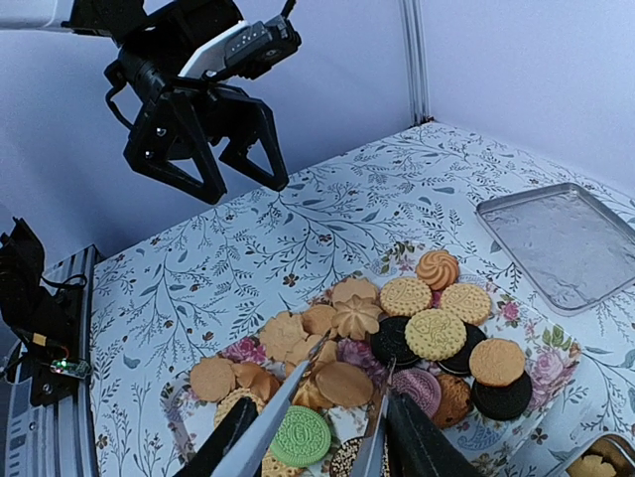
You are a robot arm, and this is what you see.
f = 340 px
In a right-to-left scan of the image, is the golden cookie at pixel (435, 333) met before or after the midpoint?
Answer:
before
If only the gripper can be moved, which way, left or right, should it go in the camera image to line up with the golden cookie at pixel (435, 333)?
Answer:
right
